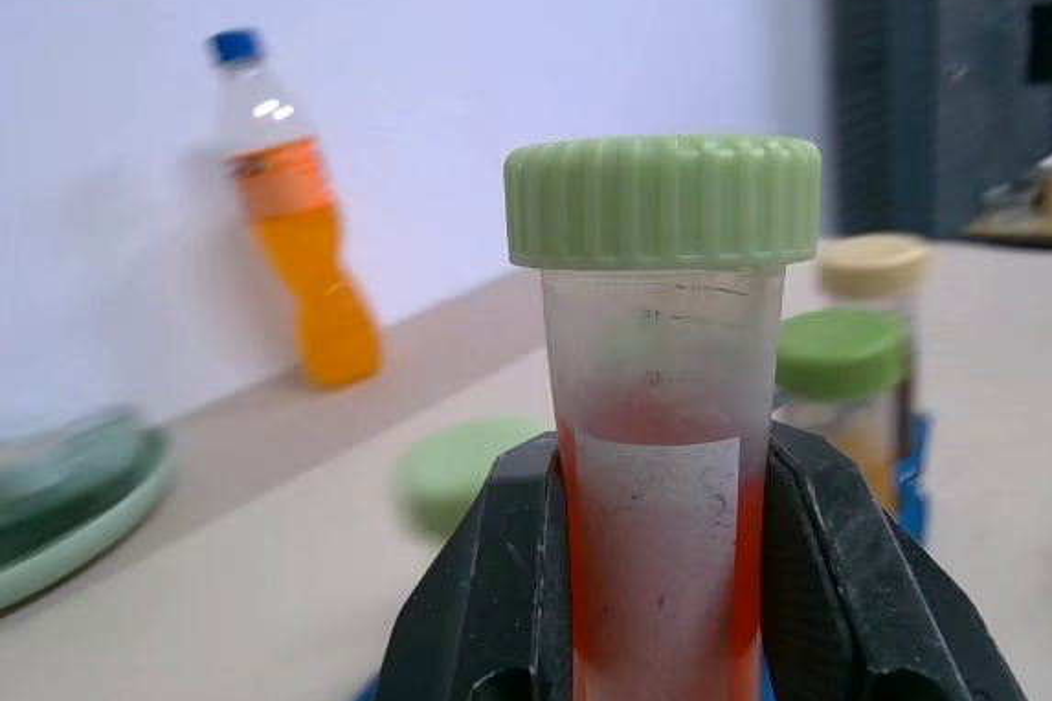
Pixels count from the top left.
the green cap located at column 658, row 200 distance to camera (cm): 6.5
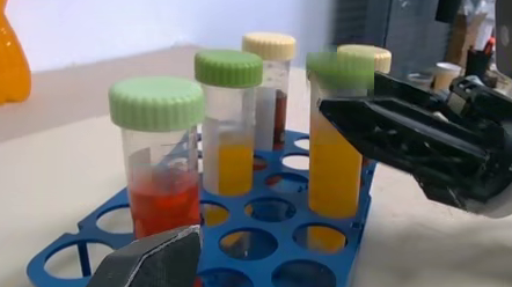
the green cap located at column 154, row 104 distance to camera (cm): 15.9
